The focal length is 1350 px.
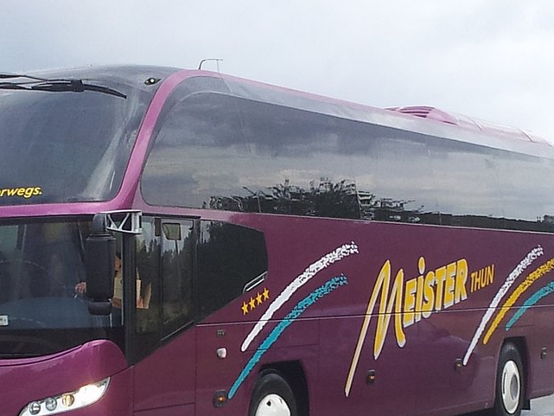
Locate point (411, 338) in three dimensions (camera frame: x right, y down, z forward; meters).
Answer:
(1.38, 1.34, 13.99)

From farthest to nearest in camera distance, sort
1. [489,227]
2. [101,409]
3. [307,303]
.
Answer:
[489,227]
[307,303]
[101,409]

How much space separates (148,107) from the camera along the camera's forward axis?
1018 cm

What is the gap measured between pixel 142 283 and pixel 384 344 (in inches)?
165

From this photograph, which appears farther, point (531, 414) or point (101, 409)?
point (531, 414)

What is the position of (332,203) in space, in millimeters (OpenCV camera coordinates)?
(506, -39, 12519)

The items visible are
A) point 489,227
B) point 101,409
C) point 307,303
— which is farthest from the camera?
point 489,227

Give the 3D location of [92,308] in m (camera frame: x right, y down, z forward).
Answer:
(-1.26, 0.69, 9.24)

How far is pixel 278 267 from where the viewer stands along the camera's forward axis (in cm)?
1154

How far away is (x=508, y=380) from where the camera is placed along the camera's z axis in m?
16.4

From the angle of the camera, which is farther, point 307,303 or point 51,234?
point 307,303

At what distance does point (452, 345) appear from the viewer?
586 inches

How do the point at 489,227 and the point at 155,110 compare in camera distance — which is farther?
the point at 489,227

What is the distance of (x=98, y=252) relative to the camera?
900 cm

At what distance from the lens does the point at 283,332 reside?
38.0 ft

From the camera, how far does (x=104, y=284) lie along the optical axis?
907cm

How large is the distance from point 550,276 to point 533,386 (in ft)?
4.79

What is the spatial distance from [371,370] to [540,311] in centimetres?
493

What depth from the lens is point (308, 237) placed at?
39.5 feet

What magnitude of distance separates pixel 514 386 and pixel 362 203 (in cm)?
469

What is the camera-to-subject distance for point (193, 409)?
33.8ft

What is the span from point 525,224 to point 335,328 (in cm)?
513

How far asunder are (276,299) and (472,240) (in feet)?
14.6
